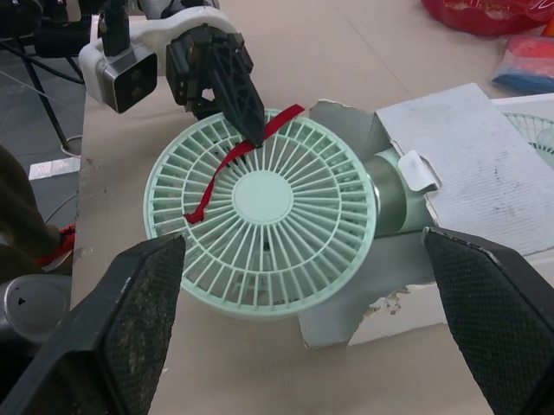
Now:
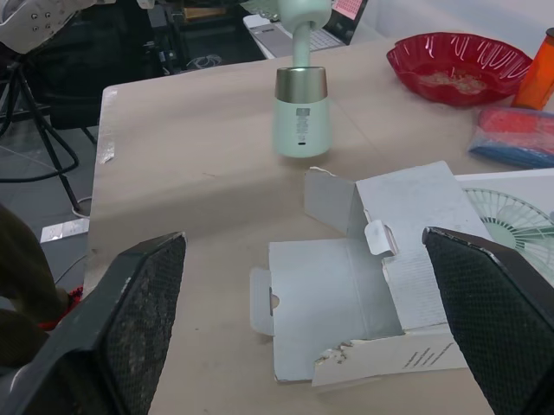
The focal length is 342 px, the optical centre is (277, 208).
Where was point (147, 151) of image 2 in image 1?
hidden
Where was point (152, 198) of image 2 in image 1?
[152, 111]
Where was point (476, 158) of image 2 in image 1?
[499, 88]
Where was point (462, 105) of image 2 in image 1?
[488, 33]
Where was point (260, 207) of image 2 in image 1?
hidden
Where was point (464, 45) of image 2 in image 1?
out of view
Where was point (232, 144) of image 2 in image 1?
hidden
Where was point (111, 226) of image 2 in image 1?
[107, 137]
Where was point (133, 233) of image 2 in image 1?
[132, 145]
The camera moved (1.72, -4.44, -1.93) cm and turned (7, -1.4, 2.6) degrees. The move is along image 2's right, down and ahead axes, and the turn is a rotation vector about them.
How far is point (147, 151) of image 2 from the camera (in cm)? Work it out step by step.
Match in image 1: hidden, so can't triangulate
Depth ≈ 49.2 cm
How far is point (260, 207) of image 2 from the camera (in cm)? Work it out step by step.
Match in image 1: hidden, so can't triangulate
Depth ≈ 40.5 cm
